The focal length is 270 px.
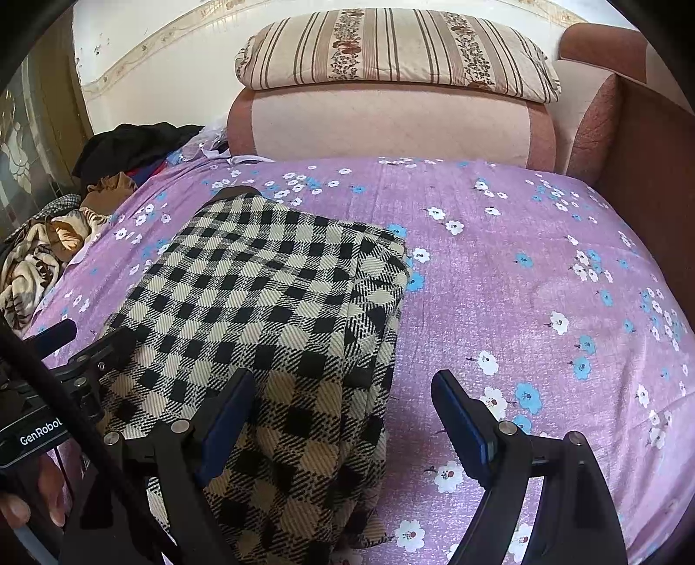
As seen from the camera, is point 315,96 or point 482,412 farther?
point 315,96

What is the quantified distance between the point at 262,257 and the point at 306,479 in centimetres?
16.3

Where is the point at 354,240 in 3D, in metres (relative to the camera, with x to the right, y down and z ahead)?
(0.009, -0.045, 0.202)

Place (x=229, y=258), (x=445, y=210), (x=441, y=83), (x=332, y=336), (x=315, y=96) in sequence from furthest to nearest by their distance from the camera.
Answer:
1. (x=315, y=96)
2. (x=441, y=83)
3. (x=445, y=210)
4. (x=229, y=258)
5. (x=332, y=336)

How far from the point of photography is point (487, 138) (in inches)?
16.90

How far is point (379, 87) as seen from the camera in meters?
0.410

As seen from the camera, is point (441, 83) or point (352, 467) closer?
point (352, 467)

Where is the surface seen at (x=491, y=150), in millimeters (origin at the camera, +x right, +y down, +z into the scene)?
(317, -319, 443)

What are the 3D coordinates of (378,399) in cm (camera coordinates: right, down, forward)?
(1.7, 4.9, 12.2)

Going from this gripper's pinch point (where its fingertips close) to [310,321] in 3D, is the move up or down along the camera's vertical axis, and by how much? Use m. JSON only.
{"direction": "up", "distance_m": 0.024}

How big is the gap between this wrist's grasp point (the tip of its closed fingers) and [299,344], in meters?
0.027

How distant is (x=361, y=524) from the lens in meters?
0.097

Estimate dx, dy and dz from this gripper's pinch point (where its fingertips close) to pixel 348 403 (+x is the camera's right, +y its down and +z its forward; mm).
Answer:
(1, 12, -12)

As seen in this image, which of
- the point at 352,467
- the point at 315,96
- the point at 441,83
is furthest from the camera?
the point at 315,96

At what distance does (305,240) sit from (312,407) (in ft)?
0.468

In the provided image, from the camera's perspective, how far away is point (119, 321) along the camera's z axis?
14.5 centimetres

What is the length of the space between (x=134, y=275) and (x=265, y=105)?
17.76 inches

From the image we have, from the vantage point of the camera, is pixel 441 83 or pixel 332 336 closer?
pixel 332 336

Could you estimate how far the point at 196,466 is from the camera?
0.185ft

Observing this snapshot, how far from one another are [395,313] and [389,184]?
0.280 m

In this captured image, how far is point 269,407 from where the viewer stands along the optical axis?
113mm

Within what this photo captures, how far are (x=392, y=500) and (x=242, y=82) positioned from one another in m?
0.721

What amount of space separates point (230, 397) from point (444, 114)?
1.922 ft

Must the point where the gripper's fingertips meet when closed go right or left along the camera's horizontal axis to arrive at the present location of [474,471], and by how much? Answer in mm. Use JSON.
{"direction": "right", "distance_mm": 41}

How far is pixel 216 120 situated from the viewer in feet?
2.065

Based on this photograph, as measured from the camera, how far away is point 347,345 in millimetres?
131

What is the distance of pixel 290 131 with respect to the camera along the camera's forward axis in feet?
1.606
